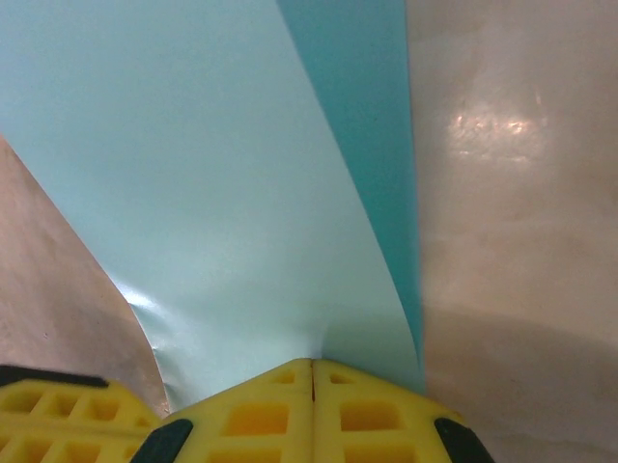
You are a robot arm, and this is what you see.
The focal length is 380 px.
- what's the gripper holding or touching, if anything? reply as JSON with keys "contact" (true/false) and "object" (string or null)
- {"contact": true, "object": "thin, flexible light blue sheet-like material"}
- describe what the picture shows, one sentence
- A close-up view of yellow, lattice-style gripper fingers at the bottom edge meeting a smooth light blue sheet with a darker teal area along its right side, over a shiny brownish-grey surface.
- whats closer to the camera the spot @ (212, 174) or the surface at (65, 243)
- the spot @ (212, 174)
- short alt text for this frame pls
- Yellow gripper at a pale blue sheet
